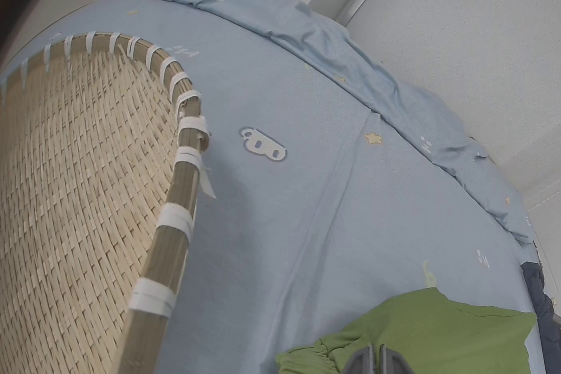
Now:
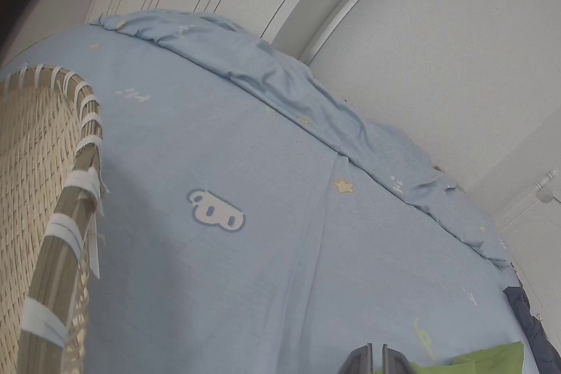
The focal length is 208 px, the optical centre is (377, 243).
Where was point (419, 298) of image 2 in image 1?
[433, 245]
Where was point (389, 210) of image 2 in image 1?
[415, 166]
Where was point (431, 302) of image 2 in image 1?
[444, 251]
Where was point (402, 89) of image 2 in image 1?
[441, 54]
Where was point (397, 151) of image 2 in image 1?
[429, 112]
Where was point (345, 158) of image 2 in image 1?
[377, 115]
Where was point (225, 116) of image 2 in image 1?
[268, 70]
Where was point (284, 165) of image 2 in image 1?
[321, 115]
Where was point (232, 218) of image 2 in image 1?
[276, 151]
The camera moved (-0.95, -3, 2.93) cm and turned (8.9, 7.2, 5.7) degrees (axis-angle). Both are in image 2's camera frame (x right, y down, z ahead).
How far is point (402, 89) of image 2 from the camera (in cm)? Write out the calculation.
Same point in image 1: (441, 54)
Lens distortion: too large to triangulate
Depth ≈ 113.4 cm
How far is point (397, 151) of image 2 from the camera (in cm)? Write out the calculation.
Same point in image 1: (429, 112)
Lens distortion: too large to triangulate
Depth ≈ 46.4 cm
